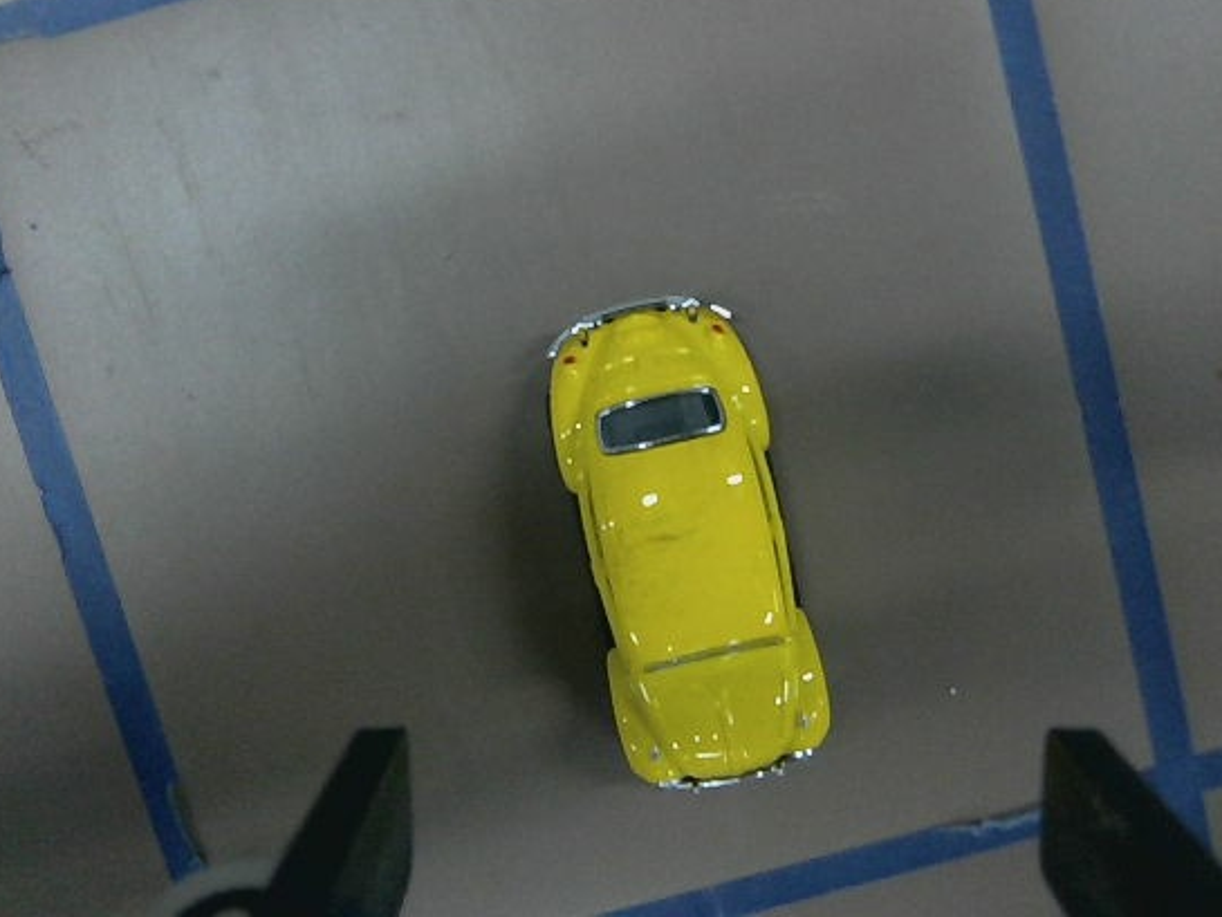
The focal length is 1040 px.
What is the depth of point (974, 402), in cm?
24.5
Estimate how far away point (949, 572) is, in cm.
25.0
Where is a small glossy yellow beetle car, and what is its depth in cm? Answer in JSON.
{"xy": [658, 402], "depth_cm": 21.4}
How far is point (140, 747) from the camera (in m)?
0.250
